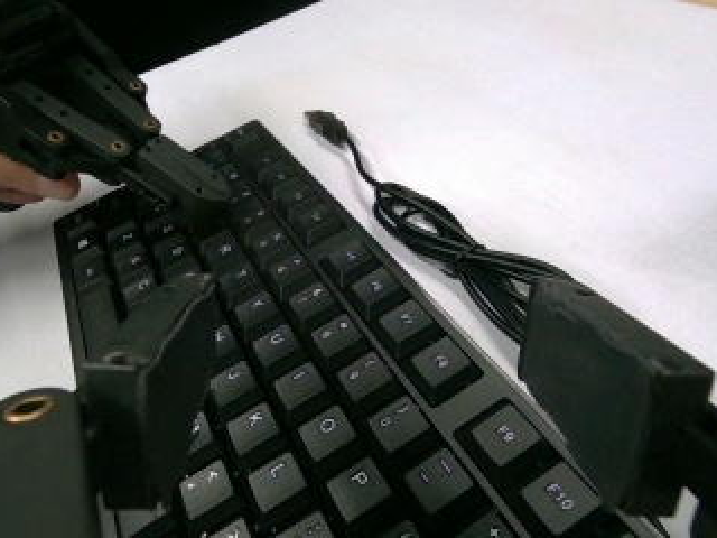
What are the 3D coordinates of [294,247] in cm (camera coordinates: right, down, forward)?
(-2.7, -0.9, 19.8)

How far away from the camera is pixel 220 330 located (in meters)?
0.175

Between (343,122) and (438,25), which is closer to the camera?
(343,122)

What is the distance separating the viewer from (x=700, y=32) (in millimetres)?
293

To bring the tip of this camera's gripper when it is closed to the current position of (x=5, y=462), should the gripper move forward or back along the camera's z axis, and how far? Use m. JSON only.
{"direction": "back", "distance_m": 0.062}

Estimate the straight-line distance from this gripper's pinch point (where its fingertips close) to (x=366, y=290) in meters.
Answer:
0.062

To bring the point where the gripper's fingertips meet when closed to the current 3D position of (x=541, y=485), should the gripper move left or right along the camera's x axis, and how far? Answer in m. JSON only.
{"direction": "right", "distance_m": 0.045}

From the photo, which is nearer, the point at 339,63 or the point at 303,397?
the point at 303,397

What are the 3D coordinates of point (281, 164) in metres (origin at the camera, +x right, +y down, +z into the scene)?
(-0.039, -0.052, 0.240)

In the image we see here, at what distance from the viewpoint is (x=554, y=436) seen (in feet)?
0.436

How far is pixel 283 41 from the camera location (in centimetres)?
39.5

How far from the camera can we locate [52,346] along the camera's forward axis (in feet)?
0.684

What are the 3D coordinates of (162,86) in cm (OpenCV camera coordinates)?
(-15.8, -14.7, 37.9)

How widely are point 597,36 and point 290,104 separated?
0.195 meters

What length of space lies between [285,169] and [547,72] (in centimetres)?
17.0

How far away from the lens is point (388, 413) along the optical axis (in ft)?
0.469

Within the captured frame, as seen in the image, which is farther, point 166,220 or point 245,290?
point 166,220

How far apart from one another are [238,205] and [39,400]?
0.170 metres

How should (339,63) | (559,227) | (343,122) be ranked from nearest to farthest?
(559,227), (343,122), (339,63)

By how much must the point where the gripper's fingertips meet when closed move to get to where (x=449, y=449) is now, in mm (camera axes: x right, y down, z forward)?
(25, 41, 23)

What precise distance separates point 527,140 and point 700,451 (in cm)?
21.2

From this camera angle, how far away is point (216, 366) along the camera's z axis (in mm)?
166

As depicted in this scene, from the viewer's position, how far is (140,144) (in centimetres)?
20.9

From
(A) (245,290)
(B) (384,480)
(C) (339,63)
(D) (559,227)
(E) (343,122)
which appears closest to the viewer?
(B) (384,480)

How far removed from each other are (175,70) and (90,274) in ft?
0.822

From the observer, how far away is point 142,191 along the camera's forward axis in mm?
207
